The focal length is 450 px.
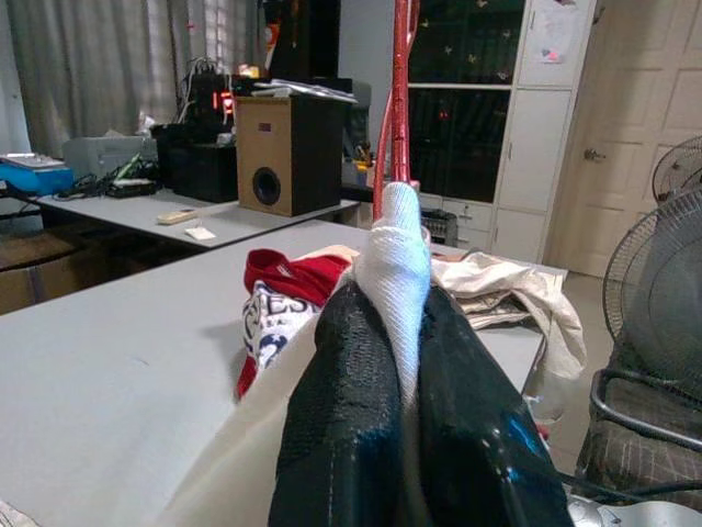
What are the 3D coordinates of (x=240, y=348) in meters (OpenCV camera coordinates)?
(-0.158, 0.121, 0.636)

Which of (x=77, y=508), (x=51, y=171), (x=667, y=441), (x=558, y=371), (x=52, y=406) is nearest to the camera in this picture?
(x=77, y=508)

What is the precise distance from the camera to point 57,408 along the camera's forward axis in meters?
0.496

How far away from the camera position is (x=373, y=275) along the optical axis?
0.074m

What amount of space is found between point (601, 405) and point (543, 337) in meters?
0.494

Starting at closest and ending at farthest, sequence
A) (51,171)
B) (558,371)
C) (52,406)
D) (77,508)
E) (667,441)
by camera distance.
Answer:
(77,508), (52,406), (558,371), (667,441), (51,171)

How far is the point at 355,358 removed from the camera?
2.49 inches

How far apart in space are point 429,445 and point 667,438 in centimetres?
115.0

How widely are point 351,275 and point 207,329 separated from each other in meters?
0.645

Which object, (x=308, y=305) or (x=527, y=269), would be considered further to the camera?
(x=527, y=269)

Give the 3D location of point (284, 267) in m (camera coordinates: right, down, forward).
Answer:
(-0.090, 0.004, 0.599)

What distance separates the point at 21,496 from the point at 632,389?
4.348 feet

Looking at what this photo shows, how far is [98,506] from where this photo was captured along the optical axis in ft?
1.252

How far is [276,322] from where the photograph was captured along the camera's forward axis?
1.756 ft

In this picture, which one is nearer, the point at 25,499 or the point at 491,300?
the point at 25,499

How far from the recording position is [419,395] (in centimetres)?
6.4

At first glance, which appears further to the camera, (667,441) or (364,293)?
(667,441)

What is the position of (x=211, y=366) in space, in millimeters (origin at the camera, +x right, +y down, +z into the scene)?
(-187, 136, 590)

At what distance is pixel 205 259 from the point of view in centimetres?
96.6

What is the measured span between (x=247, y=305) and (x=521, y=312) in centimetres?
46.5

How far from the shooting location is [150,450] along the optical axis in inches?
17.53

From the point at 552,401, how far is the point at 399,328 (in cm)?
76.5

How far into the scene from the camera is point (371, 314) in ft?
0.234
